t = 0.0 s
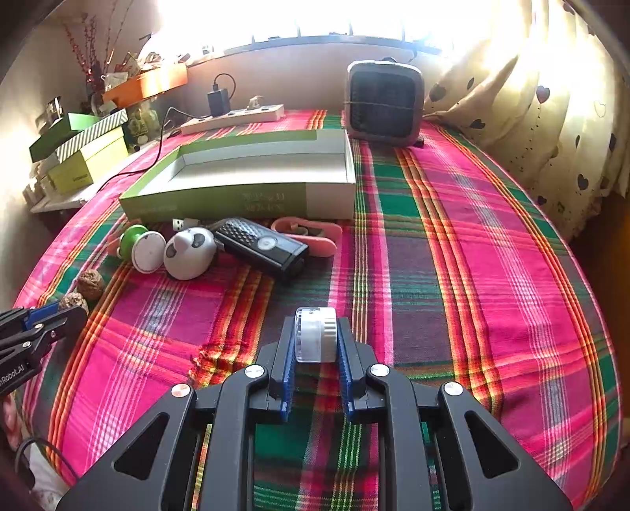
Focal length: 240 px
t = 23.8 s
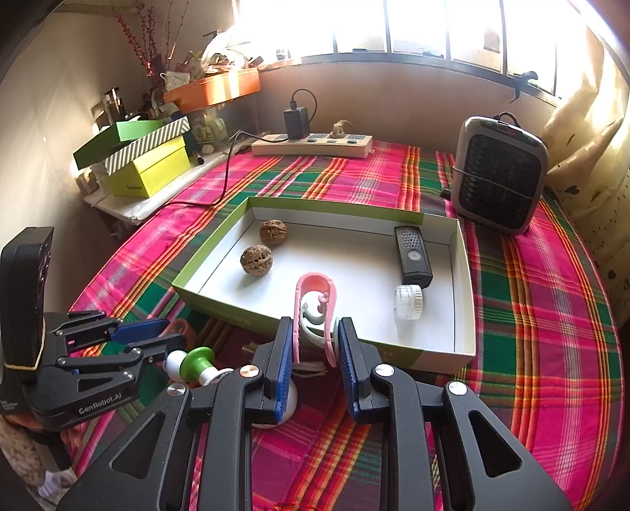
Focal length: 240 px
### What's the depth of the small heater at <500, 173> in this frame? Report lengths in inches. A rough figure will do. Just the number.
8

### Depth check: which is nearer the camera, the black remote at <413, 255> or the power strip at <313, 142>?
black remote

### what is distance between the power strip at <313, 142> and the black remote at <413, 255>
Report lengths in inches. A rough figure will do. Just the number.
13

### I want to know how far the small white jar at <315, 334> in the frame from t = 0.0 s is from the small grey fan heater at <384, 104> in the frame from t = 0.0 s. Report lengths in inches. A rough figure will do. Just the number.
13

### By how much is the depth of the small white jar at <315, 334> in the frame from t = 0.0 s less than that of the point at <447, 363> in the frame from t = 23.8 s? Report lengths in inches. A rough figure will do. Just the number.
1

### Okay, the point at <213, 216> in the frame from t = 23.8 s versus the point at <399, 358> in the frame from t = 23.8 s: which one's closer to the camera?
point at <399, 358> in the frame from t = 23.8 s

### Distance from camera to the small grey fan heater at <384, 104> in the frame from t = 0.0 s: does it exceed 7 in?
Yes

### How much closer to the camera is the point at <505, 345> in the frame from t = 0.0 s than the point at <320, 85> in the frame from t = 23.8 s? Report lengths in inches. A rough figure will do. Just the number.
15

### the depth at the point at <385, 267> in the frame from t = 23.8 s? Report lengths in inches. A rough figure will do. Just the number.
9

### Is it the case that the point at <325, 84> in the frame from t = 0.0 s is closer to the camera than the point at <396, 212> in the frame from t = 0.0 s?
No

